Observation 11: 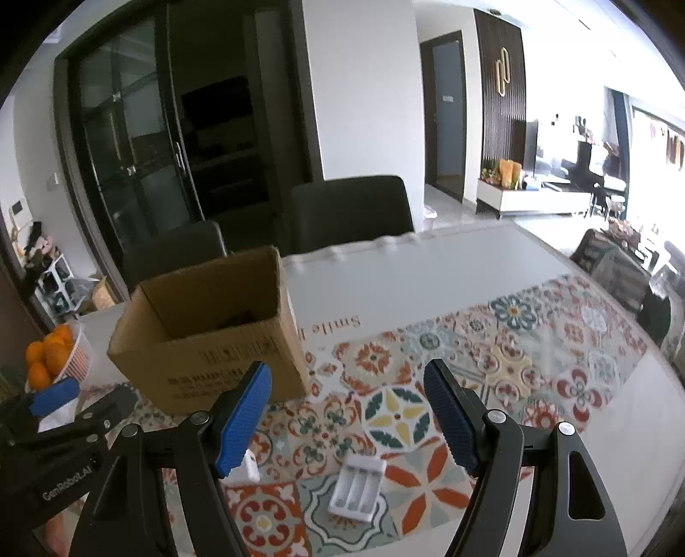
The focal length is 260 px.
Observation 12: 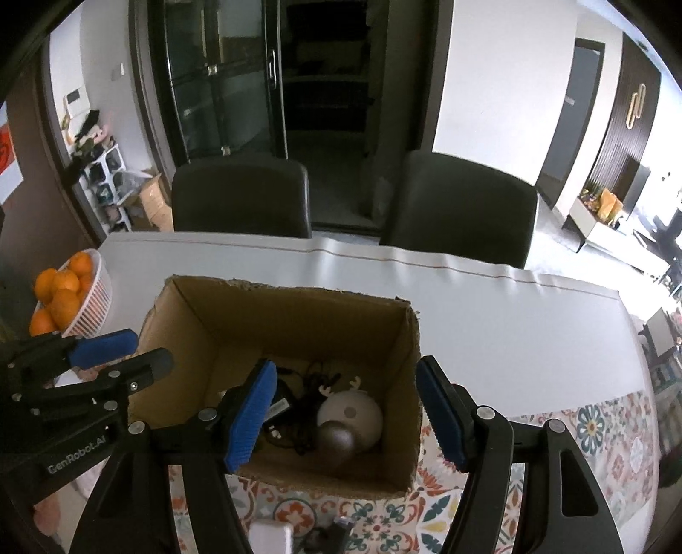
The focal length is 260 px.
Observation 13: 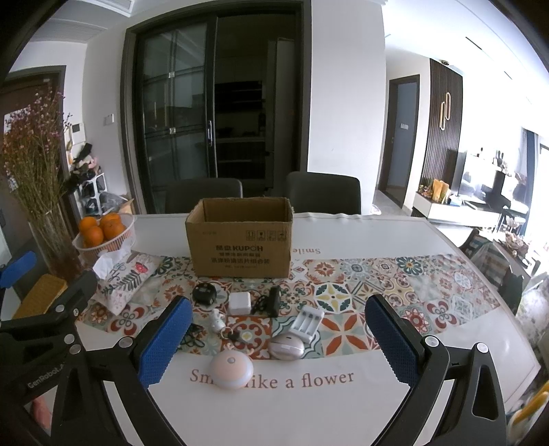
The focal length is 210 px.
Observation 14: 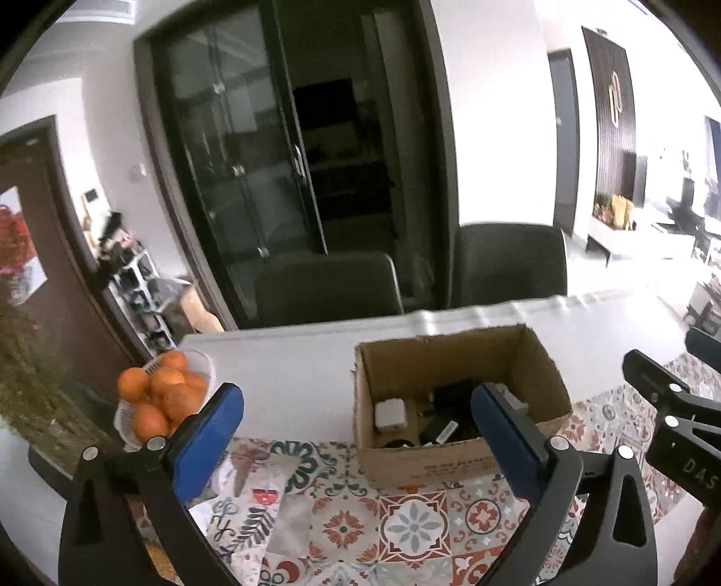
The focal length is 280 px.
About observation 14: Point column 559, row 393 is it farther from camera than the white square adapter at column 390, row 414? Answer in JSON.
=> {"estimate": false}
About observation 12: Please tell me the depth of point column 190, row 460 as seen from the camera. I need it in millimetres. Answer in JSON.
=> {"estimate_mm": 54}
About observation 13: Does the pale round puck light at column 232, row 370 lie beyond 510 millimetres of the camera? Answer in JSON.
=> {"estimate": false}
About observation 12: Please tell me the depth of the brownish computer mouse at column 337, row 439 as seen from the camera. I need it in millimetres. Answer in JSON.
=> {"estimate_mm": 207}
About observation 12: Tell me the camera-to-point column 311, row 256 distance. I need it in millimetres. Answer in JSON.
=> {"estimate_mm": 452}
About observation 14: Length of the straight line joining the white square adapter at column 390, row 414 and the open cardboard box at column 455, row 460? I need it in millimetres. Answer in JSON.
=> {"estimate_mm": 145}
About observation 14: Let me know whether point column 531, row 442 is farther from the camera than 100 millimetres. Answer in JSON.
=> {"estimate": false}
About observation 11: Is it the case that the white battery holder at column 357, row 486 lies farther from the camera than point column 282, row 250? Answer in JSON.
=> {"estimate": false}
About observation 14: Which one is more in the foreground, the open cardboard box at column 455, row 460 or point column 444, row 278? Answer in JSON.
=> {"estimate": "open cardboard box at column 455, row 460"}
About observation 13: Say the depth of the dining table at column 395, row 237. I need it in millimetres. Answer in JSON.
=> {"estimate_mm": 683}
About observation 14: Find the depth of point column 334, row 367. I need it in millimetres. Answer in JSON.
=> {"estimate_mm": 529}
